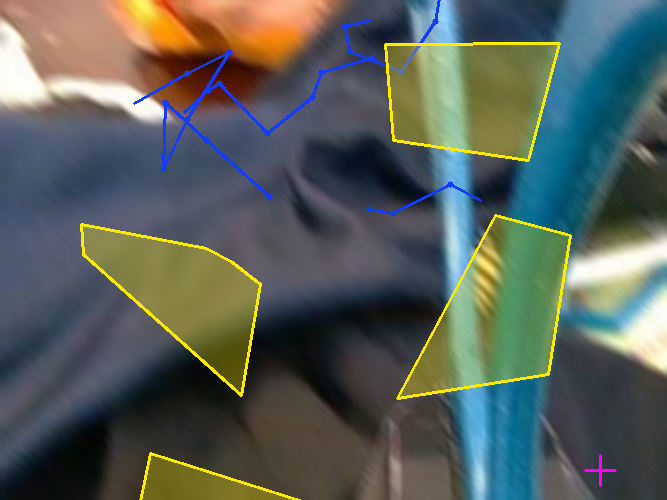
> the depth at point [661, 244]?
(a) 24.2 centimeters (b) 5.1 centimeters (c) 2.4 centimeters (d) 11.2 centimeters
a
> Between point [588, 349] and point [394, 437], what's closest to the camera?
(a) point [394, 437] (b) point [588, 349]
a
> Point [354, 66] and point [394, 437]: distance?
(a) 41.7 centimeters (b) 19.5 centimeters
b
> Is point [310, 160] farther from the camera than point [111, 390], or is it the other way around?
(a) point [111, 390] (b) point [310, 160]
b
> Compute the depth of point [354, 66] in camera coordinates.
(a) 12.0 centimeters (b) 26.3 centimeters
b
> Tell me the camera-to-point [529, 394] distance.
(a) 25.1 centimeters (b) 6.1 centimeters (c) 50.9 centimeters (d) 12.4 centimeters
b
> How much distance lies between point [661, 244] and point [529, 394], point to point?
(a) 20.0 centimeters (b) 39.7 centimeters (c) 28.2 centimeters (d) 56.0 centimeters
a
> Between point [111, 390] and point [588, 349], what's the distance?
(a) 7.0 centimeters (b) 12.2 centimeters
b
